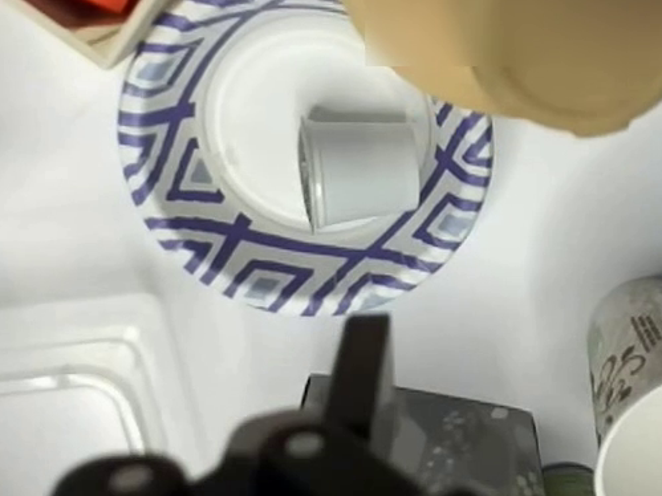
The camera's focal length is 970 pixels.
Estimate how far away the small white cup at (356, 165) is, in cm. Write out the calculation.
True size ≈ 4.9 cm
Opposite edges: (300, 169), (422, 162)
Apparent size = sqrt((422 - 300)^2 + (169 - 162)^2) = 122 px
Depth = focal length * true size / apparent size = 970 * 4.9 / 122 = 39.0 cm
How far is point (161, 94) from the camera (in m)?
0.395
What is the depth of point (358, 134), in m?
0.398
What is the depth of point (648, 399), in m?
0.359
